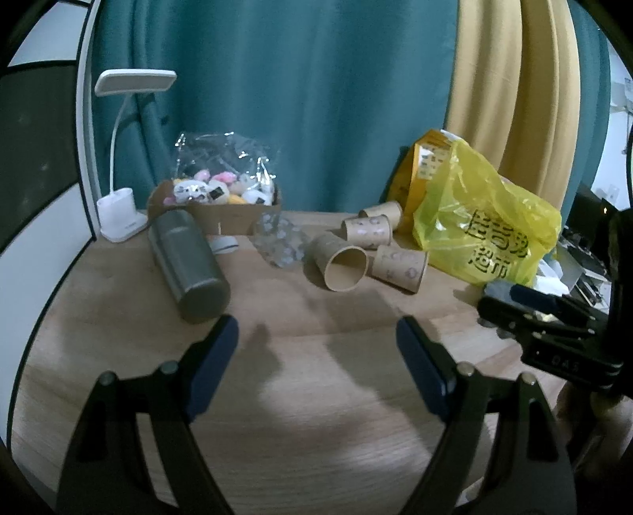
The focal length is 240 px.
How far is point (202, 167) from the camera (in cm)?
40.4
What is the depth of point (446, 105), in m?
0.485
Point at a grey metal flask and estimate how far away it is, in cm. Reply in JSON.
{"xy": [188, 262], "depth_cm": 25.1}
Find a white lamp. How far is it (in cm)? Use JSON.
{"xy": [119, 214], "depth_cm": 36.9}
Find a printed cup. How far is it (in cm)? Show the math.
Location: (399, 262)
Edges: (390, 285), (404, 248)
Span in the image = √((404 - 390)² + (285 - 248)²) = 40 px
Real span ≈ 6.3 cm
Depth = focal length · real span / span in the image = 240 · 6.3 / 40 = 37.8 cm
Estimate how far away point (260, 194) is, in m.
0.455
